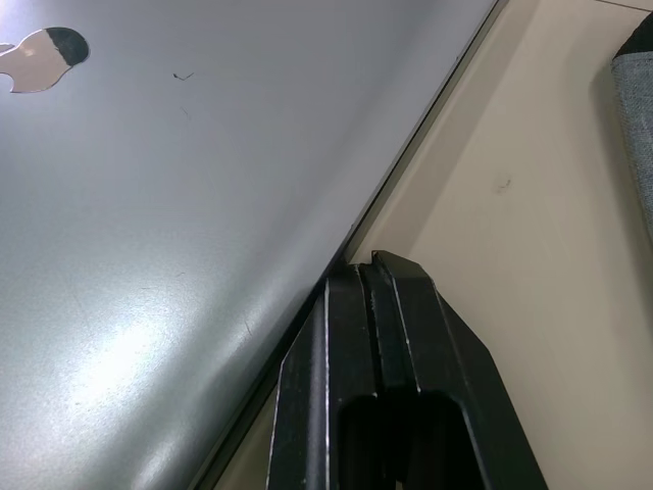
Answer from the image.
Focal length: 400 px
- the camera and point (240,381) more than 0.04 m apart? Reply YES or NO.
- YES.
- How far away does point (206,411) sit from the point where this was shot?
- 0.073 m.
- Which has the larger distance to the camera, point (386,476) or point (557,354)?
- Point (557,354).
